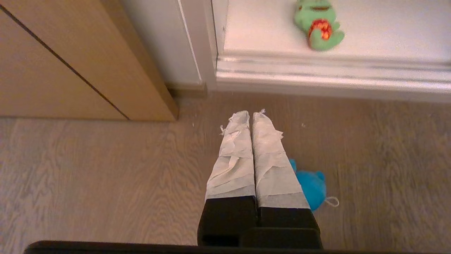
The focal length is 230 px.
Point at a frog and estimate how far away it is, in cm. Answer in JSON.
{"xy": [315, 16], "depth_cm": 67.3}
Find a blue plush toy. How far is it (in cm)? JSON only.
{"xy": [310, 179], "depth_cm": 58.7}
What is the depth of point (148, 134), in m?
0.725
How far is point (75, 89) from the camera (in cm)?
54.9
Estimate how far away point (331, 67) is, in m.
0.705
